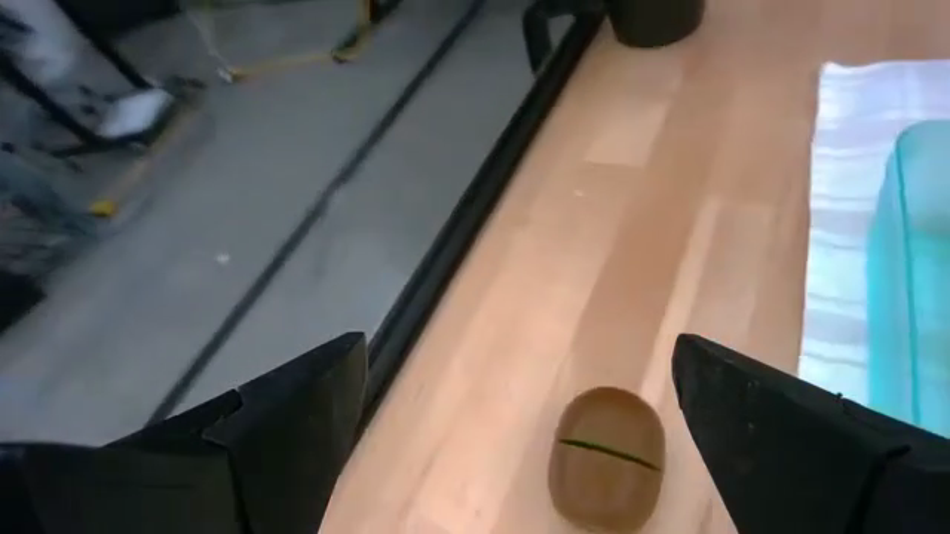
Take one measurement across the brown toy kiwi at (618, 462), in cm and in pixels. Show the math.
Real span ≈ 4.9 cm
Opposite edges: (552, 449), (663, 471)
Apparent span = √((663 − 552)² + (471 − 449)²) = 113 px
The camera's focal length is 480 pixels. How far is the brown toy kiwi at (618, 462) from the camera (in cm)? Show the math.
Depth = focal length × real span ÷ apparent span = 480 × 4.9 ÷ 113 = 20.8 cm
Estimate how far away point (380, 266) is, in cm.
148.0
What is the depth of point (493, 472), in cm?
25.9
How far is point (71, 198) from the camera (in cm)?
231.3
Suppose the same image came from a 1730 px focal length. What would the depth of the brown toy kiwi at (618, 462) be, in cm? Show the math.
Depth = focal length × real span ÷ apparent span = 1730 × 4.9 ÷ 113 = 75.0 cm
